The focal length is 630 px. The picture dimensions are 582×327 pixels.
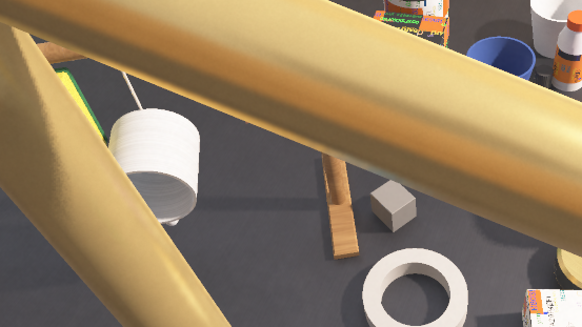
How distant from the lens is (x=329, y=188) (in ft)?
2.51

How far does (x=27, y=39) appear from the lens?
32.2 cm

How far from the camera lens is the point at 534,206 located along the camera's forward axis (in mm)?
220

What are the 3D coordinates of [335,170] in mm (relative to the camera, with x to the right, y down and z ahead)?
(52, 9, 735)

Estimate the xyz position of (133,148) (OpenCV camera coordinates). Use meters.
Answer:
(-0.151, -0.015, 0.628)

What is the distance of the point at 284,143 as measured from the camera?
884 mm

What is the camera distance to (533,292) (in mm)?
620

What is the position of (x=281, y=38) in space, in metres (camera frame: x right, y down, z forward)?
(-0.003, -0.044, 0.223)

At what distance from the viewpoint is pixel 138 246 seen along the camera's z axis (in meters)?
0.39

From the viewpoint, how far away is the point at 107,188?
0.36 meters

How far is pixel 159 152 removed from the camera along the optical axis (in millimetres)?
626

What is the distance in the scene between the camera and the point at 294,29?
22.4 centimetres
